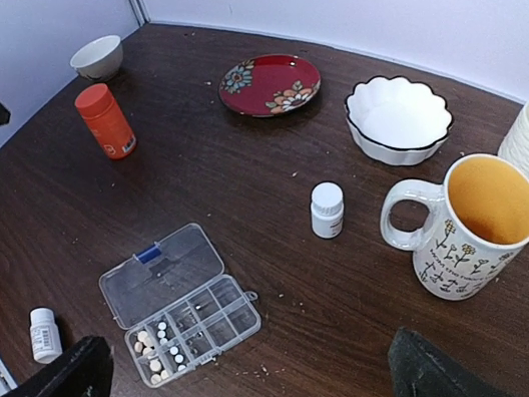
1. Moving sideways at a steady speed, the white bowl at (399, 121) would exit the picture quickest by heading which way, left or right? Format: JSON
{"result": "right"}
2. Which way would a fan aimed from the white-capped bottle at (326, 207) at the orange bottle at (96, 104) push the air, left or right as seen by the camera? Format: JSON
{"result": "left"}
3. After rotating the picture a whole turn, is the white-capped bottle at (326, 207) on the right or left of the orange bottle at (96, 104)? Format: JSON
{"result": "right"}
4. If the camera rolled a half turn around its lens axis, which side of the image would the white bowl at (399, 121) be on, right or left? Format: JSON
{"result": "left"}
